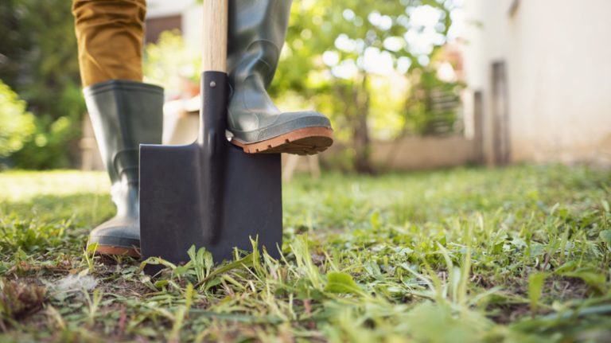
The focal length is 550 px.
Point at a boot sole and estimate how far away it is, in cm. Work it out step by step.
Location: (293, 142)
Endpoints: (231, 142), (332, 138)
Span in pixels = √((332 − 231)² + (142 − 138)²) = 101 px
True span ≈ 17.5 cm
Depth = focal length × true span ÷ span in pixels = 550 × 17.5 ÷ 101 = 95.3 cm
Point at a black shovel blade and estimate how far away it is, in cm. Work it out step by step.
Location: (208, 191)
Endpoints: (184, 261), (226, 75)
Span in pixels = √((226 − 184)² + (261 − 75)²) = 191 px
True span ≈ 35.0 cm
Depth = focal length × true span ÷ span in pixels = 550 × 35.0 ÷ 191 = 100.8 cm
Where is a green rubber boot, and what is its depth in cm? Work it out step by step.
Location: (121, 153)
Endpoints: (118, 254), (127, 80)
Span in pixels = √((127 − 118)² + (254 − 80)²) = 174 px
True span ≈ 36.2 cm
Depth = focal length × true span ÷ span in pixels = 550 × 36.2 ÷ 174 = 114.4 cm
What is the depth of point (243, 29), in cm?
106.7
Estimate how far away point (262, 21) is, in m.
1.063
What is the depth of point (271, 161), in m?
1.036
